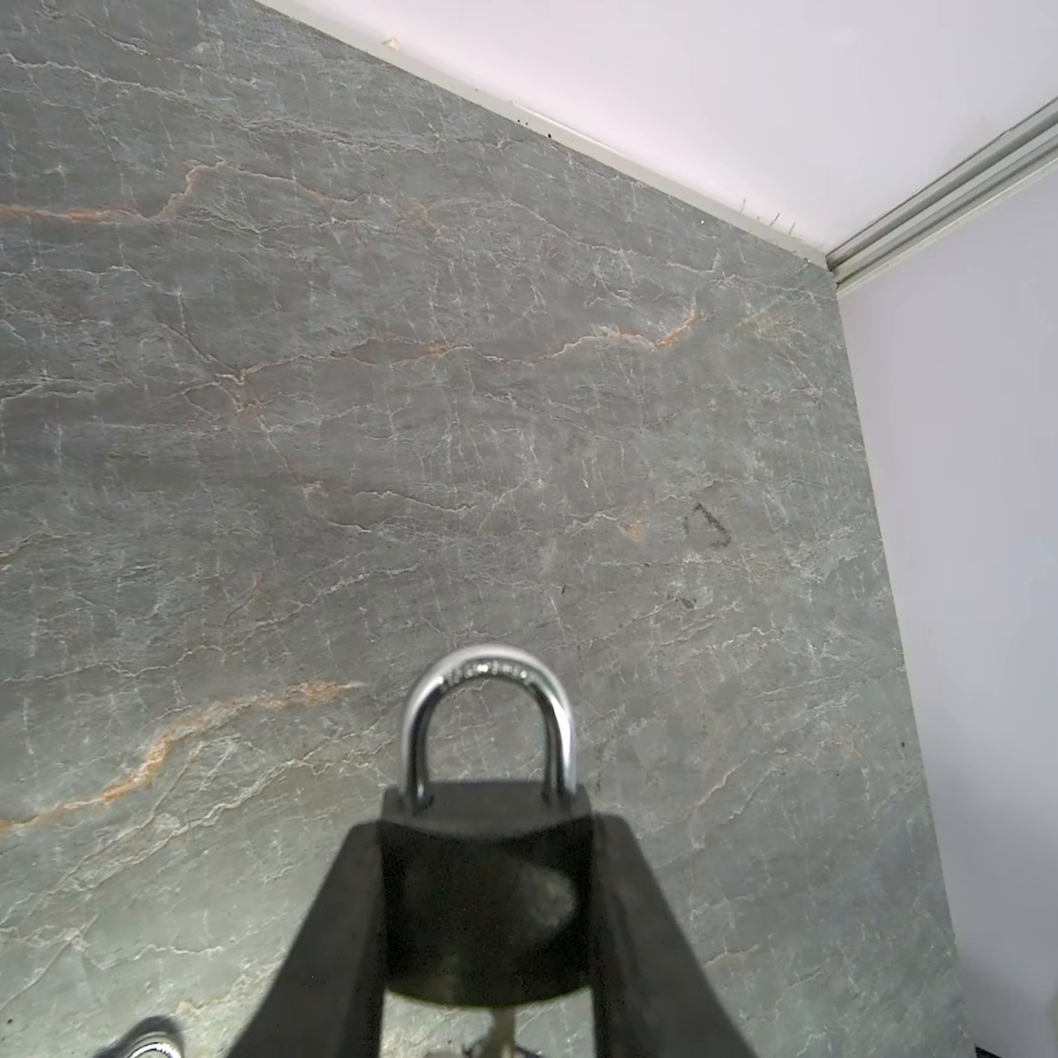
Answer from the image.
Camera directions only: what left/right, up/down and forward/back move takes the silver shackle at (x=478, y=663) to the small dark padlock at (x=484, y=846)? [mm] right: 1, then down: 23, then back: 4
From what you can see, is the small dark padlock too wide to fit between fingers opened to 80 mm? no
